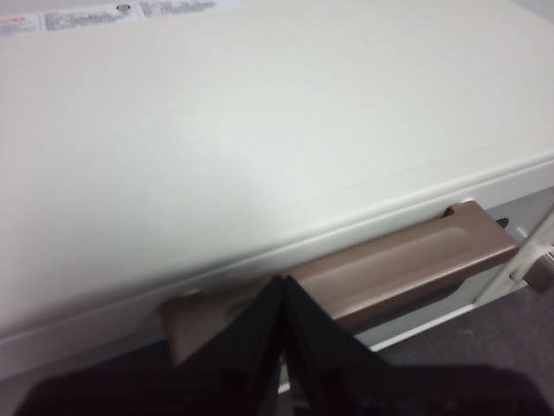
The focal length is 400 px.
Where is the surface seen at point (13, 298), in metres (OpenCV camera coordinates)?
(-0.078, 0.027, 0.121)

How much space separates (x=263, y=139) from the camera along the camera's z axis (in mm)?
173

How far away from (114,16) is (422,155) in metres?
0.20

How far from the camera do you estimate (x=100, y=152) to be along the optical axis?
16.4cm

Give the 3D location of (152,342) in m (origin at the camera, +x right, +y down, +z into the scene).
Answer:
(-0.046, 0.050, 0.151)

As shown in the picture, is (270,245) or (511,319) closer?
(270,245)

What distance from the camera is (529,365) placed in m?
0.32

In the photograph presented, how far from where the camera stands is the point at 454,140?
176 mm

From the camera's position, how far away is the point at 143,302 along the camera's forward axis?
130 millimetres

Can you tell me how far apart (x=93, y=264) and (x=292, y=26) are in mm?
185

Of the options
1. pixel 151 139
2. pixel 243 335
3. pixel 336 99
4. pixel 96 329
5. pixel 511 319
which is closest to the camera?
pixel 243 335

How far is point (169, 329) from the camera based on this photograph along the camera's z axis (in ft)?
0.42

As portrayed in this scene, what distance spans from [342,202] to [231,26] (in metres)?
0.15

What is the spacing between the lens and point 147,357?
0.499ft

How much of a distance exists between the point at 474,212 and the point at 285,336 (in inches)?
3.97

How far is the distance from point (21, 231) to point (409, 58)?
20.1 centimetres

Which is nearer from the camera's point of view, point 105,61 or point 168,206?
point 168,206

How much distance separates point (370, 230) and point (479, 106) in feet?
0.30

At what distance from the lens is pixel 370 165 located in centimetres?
16.4

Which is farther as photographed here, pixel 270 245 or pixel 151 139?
pixel 151 139

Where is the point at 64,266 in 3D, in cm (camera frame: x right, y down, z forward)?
(-6.7, 1.8, 12.8)

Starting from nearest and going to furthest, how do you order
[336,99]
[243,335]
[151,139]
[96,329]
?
[243,335] < [96,329] < [151,139] < [336,99]

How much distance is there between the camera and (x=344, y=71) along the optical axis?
0.21 meters
